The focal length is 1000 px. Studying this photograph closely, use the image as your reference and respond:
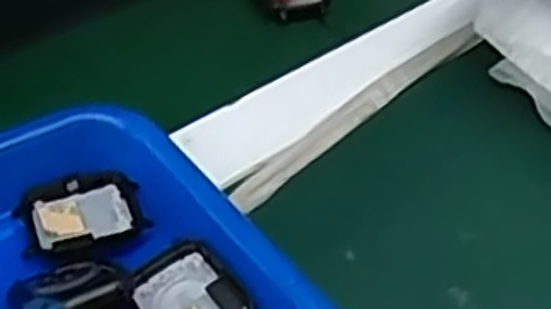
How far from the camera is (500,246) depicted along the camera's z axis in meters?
0.418

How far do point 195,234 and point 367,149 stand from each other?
112mm

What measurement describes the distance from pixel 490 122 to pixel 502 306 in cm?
10.4

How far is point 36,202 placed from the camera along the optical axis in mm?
390

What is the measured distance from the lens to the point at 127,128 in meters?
0.399

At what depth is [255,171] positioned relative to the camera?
0.433 meters

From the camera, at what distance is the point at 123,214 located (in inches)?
15.24

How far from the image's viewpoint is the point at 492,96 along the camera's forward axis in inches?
18.91

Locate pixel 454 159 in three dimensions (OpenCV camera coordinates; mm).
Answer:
(81, 2, 451)

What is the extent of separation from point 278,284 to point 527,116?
18.0 centimetres

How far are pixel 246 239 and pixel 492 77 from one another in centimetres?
18.0

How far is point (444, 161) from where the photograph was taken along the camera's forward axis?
1.474 ft

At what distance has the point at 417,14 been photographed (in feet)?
1.565

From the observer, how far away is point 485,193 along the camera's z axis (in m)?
0.438

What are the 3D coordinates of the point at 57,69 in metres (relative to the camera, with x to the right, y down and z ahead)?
(-0.128, -0.050, 0.583)

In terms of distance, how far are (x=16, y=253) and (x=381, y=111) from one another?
0.605 feet

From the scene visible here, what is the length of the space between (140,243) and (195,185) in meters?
0.030

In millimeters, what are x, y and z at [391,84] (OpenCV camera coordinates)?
(56, -34, 480)
